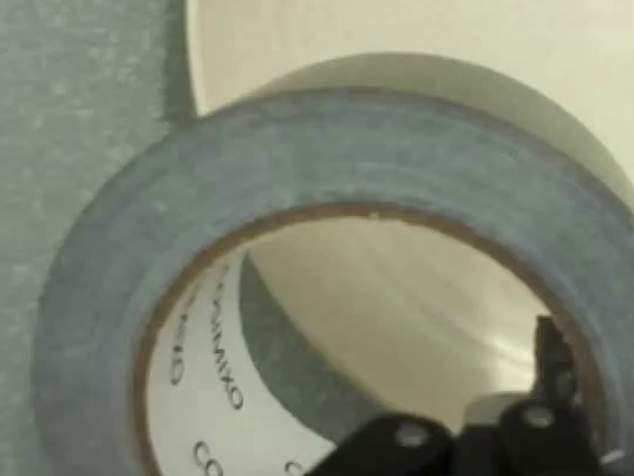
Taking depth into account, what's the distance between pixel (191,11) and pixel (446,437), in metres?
Best guess: 0.138 metres.
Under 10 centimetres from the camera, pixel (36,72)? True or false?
false
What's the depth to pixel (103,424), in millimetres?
Depth: 158 millimetres.
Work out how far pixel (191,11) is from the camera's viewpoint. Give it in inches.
Pixel (191,11) sits about 8.6 inches away.
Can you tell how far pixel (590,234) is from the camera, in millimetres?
132 millimetres from the camera.
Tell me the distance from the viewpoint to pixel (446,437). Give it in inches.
Its depth is about 4.7 inches.
